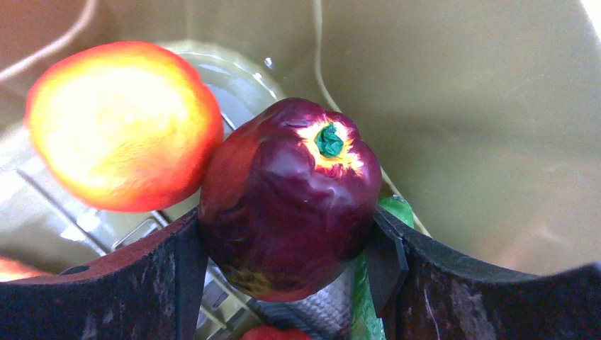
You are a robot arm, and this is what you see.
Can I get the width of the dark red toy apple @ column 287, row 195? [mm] roughly 70mm
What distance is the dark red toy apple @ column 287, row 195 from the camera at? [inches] roughly 4in
